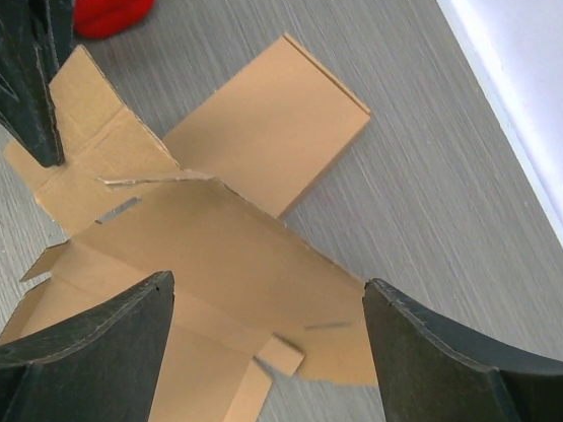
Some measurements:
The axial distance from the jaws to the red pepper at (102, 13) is 33.7 centimetres.
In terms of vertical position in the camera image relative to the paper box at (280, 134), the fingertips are further down.
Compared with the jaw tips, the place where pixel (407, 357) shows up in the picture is lower.
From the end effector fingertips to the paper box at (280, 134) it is 28.1 centimetres.
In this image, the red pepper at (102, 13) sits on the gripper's left.
